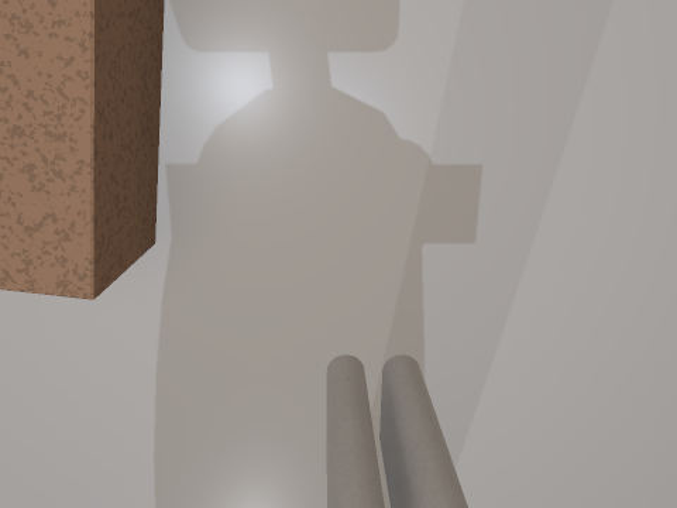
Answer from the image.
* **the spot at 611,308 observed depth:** 269 mm.
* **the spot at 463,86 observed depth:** 235 mm.
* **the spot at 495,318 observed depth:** 268 mm.
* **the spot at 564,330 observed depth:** 272 mm.
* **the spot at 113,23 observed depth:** 169 mm.
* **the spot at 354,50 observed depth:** 228 mm.
